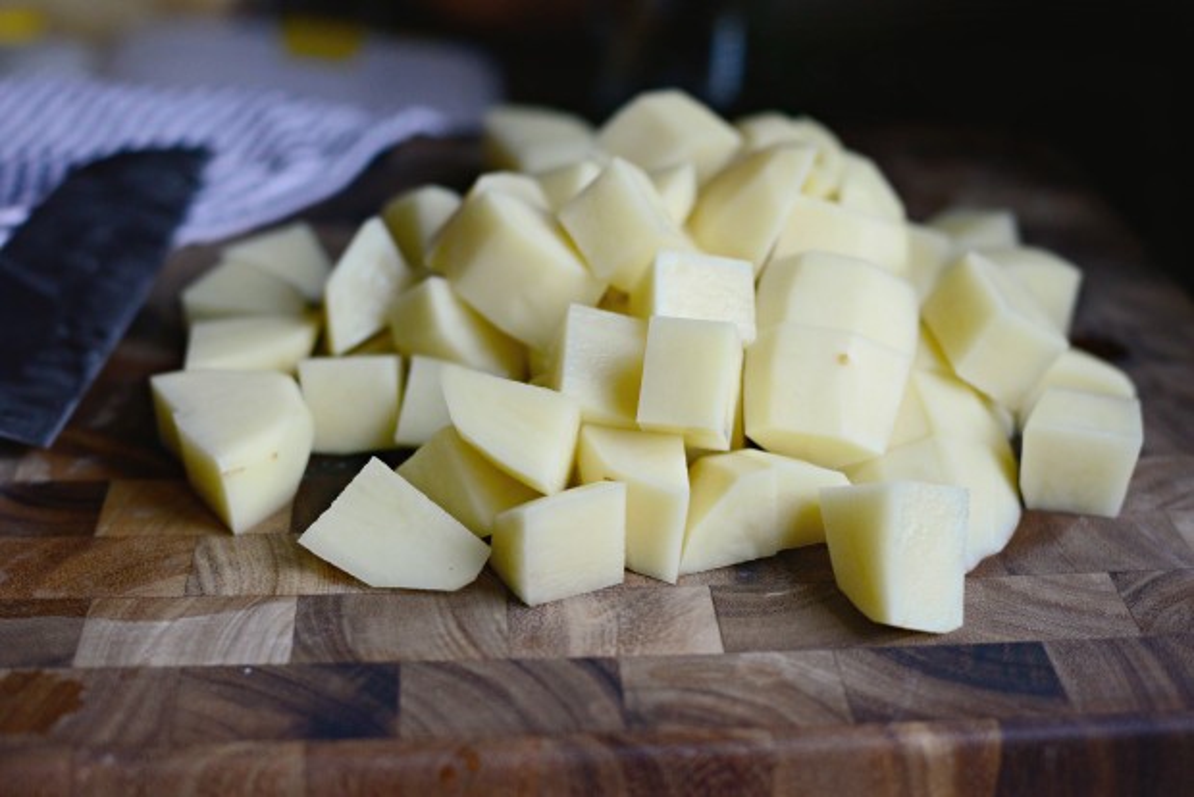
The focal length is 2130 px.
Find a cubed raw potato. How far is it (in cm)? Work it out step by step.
Pixel: (393, 536)
Edge pixels: (320, 514), (484, 565)
Span in the image = √((484 - 320)² + (565 - 514)²) = 172 px
True span ≈ 3.2 cm
Depth = focal length × true span / span in the image = 2130 × 3.2 / 172 = 39.6 cm
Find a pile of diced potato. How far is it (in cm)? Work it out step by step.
Pixel: (653, 368)
Edge pixels: (160, 376), (1131, 384)
Span in the image = √((1131 - 160)² + (384 - 376)²) = 971 px
True span ≈ 19.7 cm
Depth = focal length × true span / span in the image = 2130 × 19.7 / 971 = 43.2 cm
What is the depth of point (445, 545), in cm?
40.4
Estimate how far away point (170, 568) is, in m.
0.404
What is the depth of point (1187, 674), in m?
0.387
